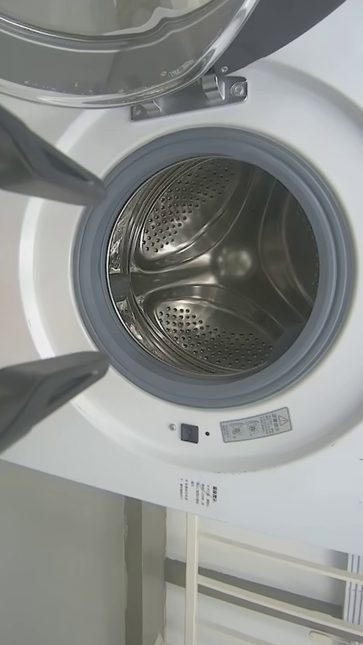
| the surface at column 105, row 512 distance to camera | 1248 millimeters |
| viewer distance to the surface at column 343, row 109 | 353 millimeters |
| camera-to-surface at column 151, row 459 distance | 481 millimeters |
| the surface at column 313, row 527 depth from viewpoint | 430 millimeters |
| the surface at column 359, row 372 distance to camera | 398 millimeters |
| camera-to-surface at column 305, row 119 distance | 371 millimeters |
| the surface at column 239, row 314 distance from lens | 751 millimeters |
